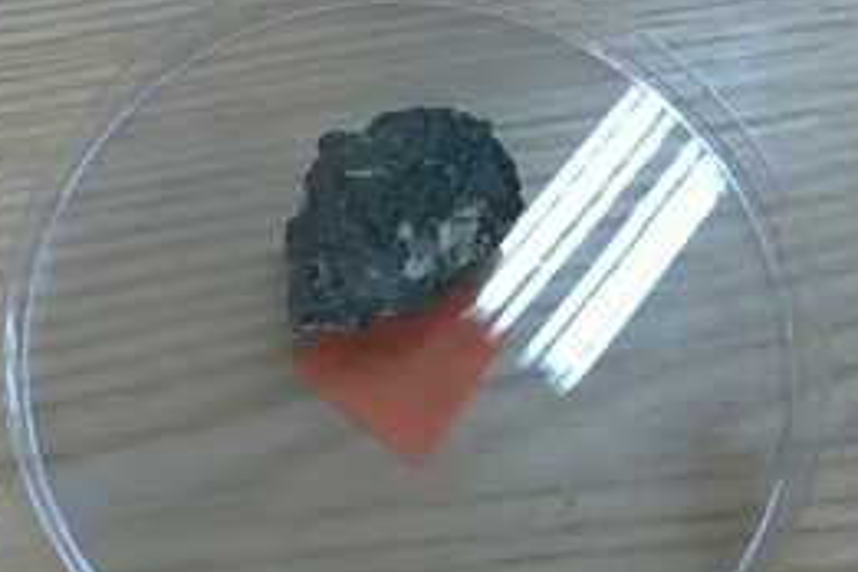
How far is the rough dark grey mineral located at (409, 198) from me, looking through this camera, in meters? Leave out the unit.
0.153

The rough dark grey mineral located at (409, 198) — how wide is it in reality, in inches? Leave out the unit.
1.1

